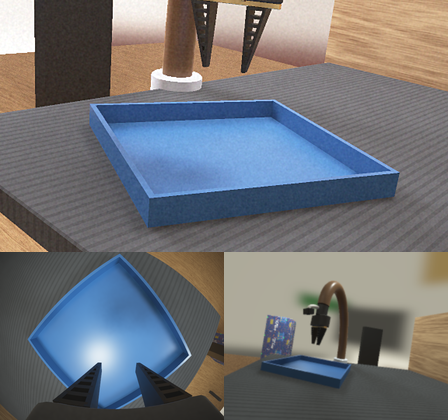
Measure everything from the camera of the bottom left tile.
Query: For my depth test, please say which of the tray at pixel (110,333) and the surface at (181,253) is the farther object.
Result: the surface at (181,253)
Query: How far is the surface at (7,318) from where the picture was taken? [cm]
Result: 21.5 cm
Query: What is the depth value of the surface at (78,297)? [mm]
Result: 207 mm
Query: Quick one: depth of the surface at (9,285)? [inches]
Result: 7.8 in
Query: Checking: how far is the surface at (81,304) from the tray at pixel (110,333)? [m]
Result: 0.086 m
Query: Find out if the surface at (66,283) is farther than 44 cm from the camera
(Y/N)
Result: N
